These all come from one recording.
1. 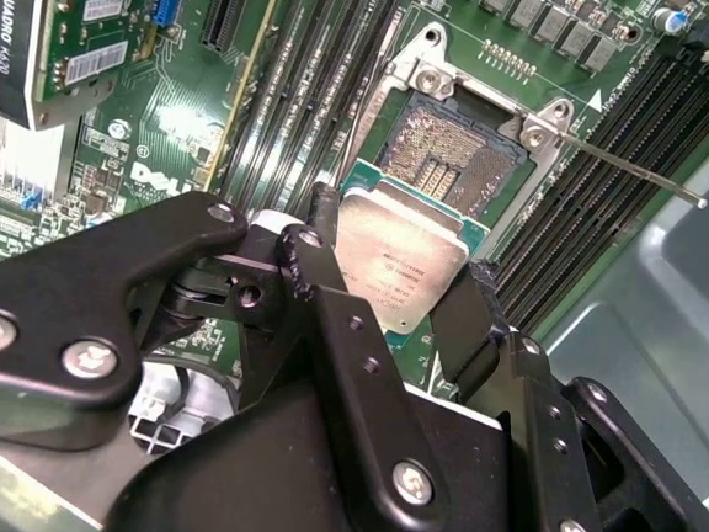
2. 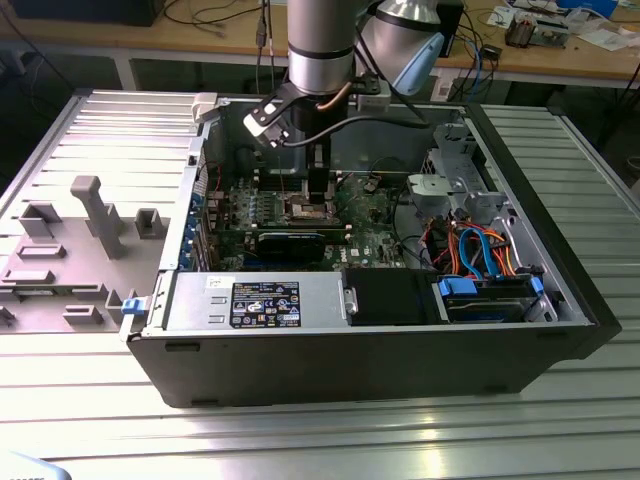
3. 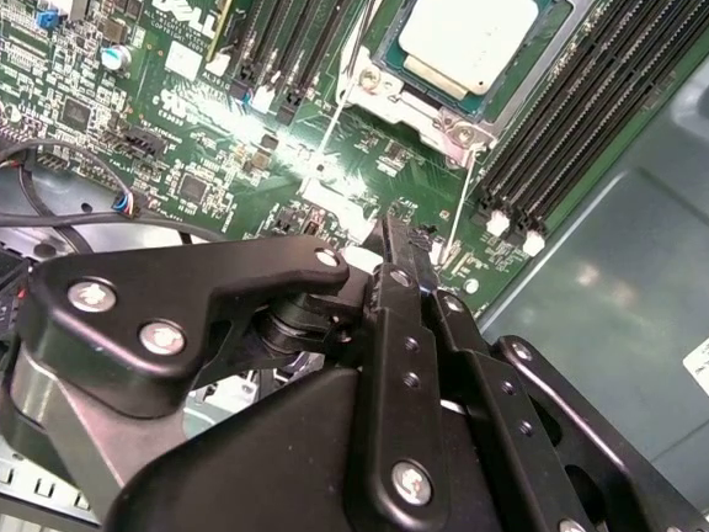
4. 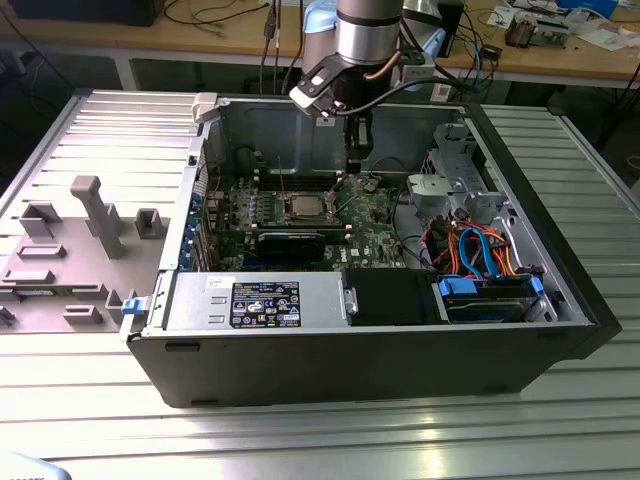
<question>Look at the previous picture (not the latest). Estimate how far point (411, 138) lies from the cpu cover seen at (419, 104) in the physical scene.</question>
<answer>0.7 in</answer>
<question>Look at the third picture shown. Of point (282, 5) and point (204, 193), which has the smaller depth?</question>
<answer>Point (282, 5)</answer>
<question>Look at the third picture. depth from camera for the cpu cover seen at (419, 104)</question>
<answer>8.1 in</answer>
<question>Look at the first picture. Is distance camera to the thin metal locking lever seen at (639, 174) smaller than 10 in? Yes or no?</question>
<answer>Yes</answer>
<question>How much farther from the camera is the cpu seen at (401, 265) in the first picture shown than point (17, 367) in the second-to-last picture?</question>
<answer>3.1 in</answer>
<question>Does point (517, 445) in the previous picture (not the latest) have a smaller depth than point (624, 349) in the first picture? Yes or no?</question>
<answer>Yes</answer>
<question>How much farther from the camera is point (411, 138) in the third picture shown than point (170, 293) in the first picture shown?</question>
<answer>4.6 in</answer>
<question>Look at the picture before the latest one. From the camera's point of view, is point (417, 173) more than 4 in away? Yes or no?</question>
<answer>Yes</answer>
